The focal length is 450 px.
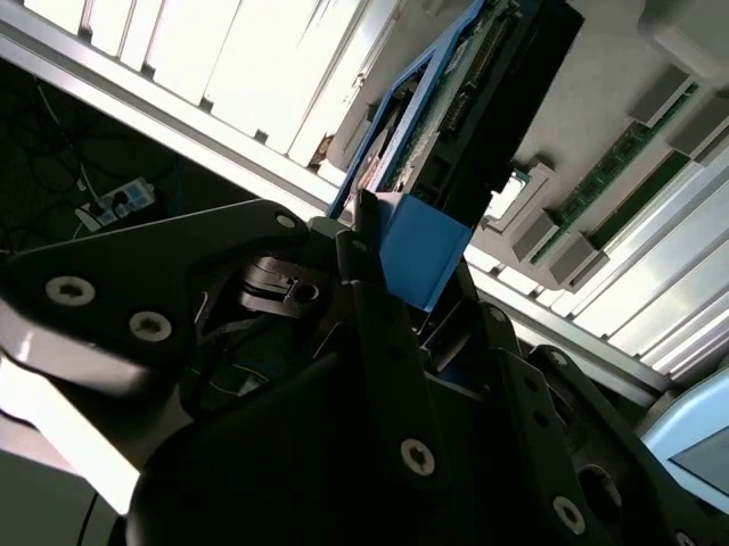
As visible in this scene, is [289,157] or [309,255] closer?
[309,255]

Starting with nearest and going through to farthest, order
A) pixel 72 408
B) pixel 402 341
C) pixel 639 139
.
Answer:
pixel 72 408 → pixel 402 341 → pixel 639 139

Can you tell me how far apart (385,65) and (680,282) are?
0.280 m

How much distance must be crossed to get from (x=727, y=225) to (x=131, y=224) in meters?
1.290

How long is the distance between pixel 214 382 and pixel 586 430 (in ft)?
5.187

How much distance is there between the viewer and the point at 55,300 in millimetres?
64

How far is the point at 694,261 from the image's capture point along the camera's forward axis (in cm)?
33.7

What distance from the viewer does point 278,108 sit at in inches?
11.60

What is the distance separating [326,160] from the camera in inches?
12.29

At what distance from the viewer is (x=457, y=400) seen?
0.089m

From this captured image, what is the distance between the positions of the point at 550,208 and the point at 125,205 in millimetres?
1194

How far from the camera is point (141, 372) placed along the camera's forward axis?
63 mm

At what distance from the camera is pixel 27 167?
1.167 m

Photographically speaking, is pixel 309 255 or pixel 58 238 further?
pixel 58 238

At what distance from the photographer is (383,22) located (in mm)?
266

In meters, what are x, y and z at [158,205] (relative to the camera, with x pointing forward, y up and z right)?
(1.210, 0.177, -0.551)

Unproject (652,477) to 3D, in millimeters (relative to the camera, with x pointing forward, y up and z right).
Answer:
(91, -42, 59)
